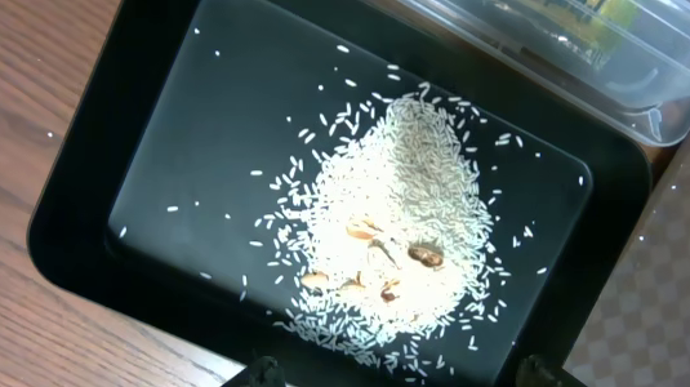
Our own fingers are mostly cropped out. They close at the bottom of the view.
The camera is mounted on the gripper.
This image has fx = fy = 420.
Relative to the gripper, the black tray at (150,191) is on the left.
Counting only the direction the gripper points, the black tray at (150,191) is ahead of the jaw tips by 15 cm.
